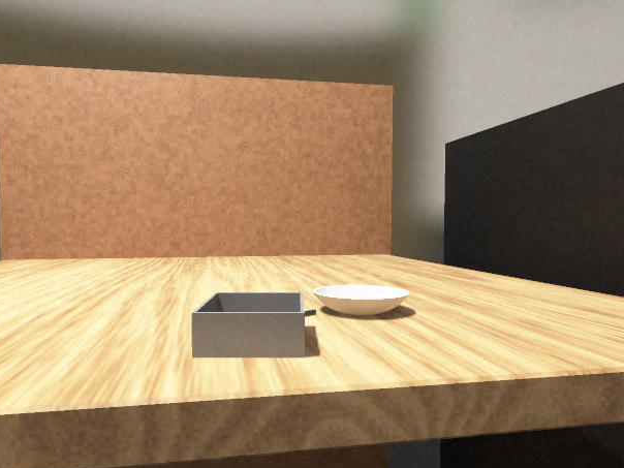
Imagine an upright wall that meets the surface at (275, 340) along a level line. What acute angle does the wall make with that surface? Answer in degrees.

Approx. 0 deg

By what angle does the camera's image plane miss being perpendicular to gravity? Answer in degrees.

Approx. 89 deg

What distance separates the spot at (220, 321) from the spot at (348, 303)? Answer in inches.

Approx. 5 inches

